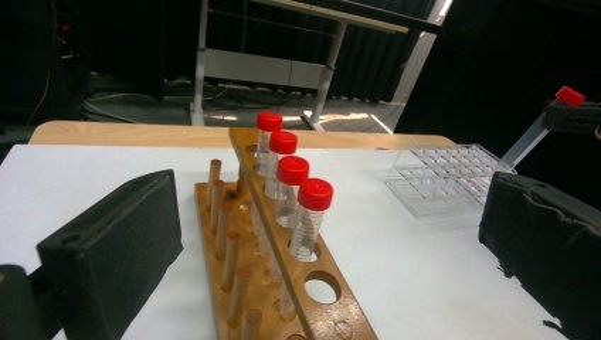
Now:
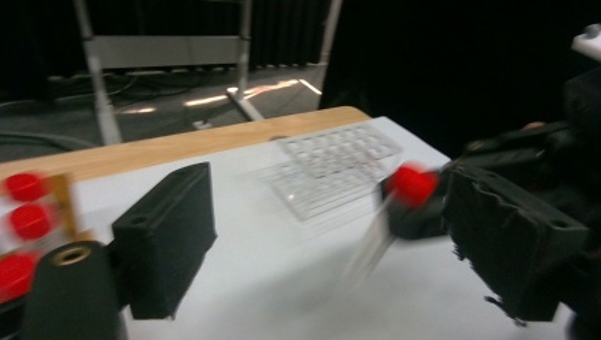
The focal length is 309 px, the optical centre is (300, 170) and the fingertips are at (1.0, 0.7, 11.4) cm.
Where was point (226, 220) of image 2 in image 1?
[349, 202]
